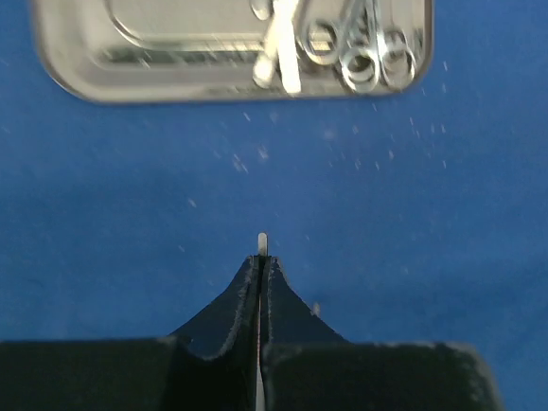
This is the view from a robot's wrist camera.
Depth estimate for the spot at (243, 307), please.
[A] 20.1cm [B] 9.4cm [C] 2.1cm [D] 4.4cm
[B] 9.4cm
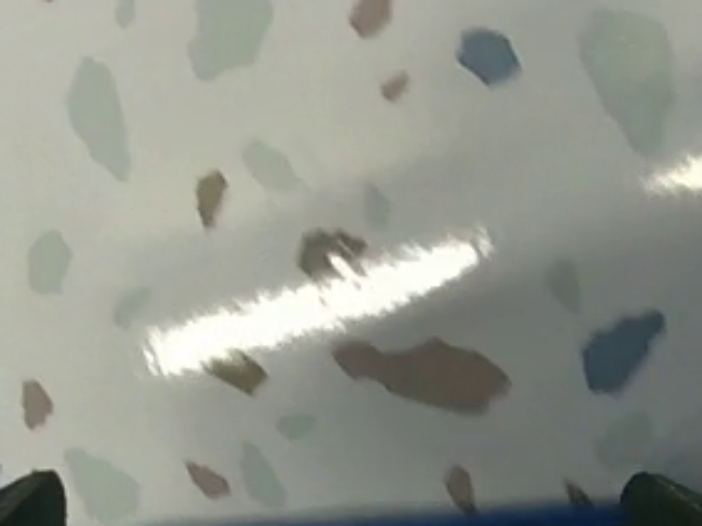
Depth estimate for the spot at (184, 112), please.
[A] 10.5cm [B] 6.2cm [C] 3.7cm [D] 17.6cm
[D] 17.6cm
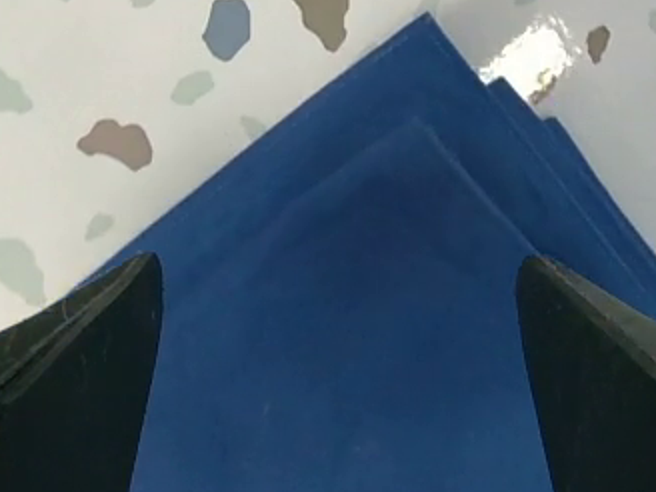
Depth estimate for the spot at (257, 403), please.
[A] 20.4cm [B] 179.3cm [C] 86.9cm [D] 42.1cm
[A] 20.4cm
